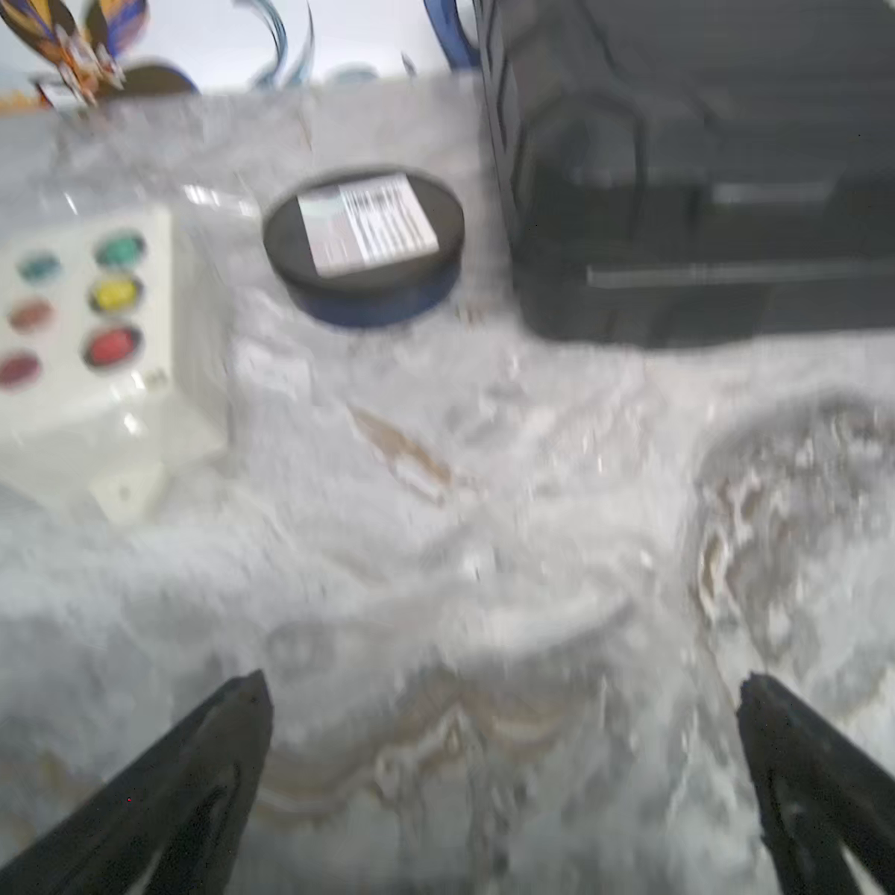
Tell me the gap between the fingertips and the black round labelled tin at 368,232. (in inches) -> approx. 6.8 inches
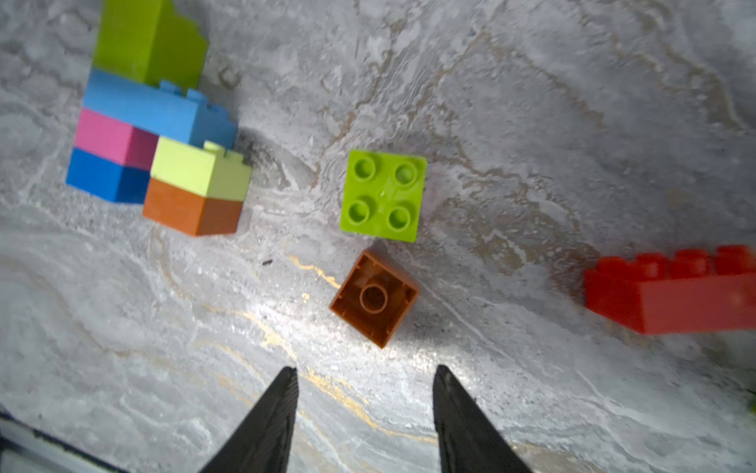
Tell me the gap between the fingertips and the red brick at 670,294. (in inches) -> approx. 4.7 inches
